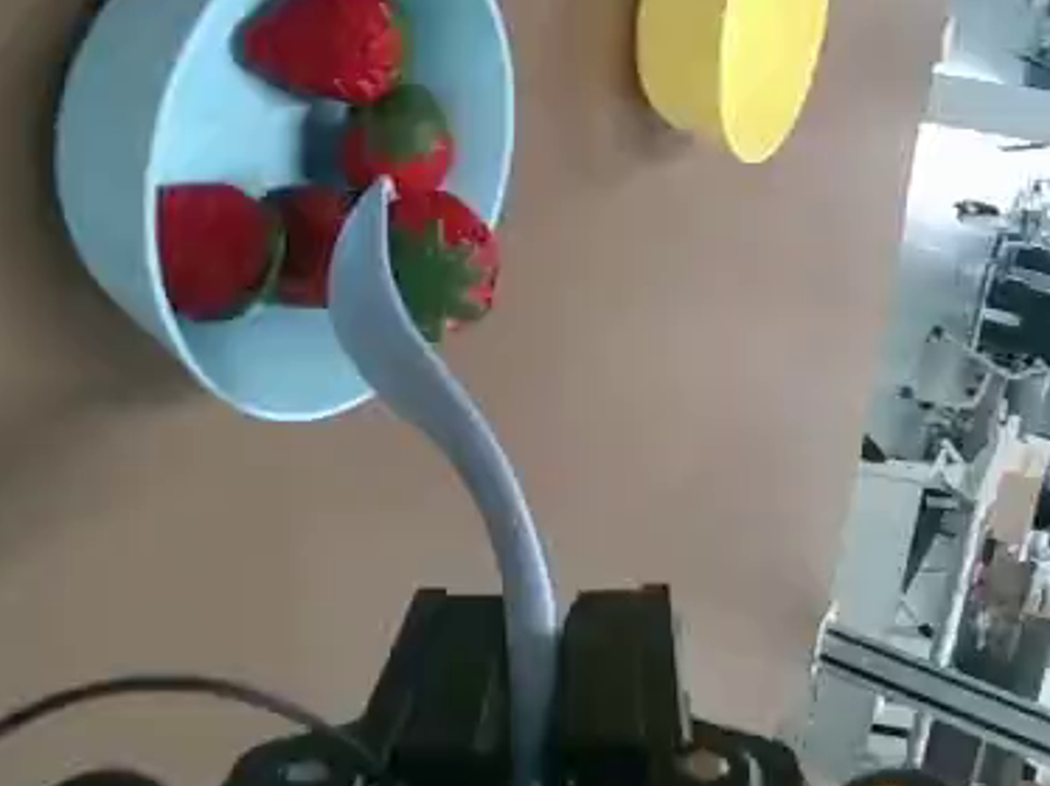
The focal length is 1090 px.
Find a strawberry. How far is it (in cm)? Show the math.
Pixel: (332, 40)
Edges: (248, 26), (401, 44)
Span in pixels = √((401 − 248)² + (44 − 26)²) = 154 px
Physical span ≈ 3.6 cm
Distance from the camera = focal length × physical span / span in pixels = 1090 × 3.6 / 154 = 25.5 cm
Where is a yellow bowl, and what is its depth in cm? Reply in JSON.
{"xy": [700, 4], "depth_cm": 42.2}
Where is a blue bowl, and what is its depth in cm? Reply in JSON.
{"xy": [164, 105], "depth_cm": 19.7}
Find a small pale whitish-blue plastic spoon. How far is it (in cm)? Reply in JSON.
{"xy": [532, 607], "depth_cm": 13.4}
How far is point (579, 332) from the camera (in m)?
0.475
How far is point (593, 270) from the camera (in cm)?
47.2
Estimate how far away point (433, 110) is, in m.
0.278
